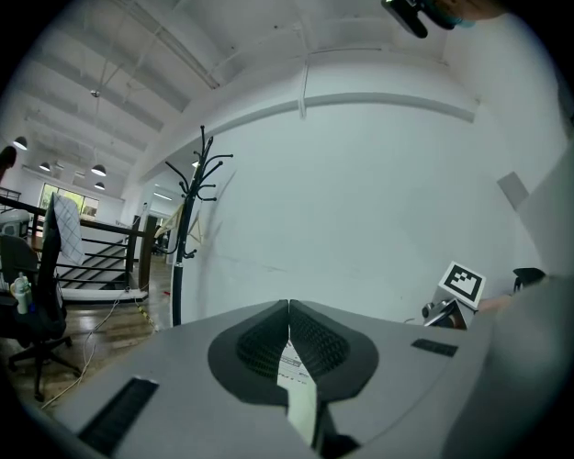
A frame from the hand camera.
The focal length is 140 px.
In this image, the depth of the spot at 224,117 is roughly 108 cm.
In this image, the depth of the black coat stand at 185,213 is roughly 64 cm.
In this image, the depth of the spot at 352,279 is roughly 52 cm.
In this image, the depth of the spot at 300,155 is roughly 73 cm.
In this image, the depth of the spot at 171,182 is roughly 311 cm.
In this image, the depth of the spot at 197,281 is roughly 84 cm.
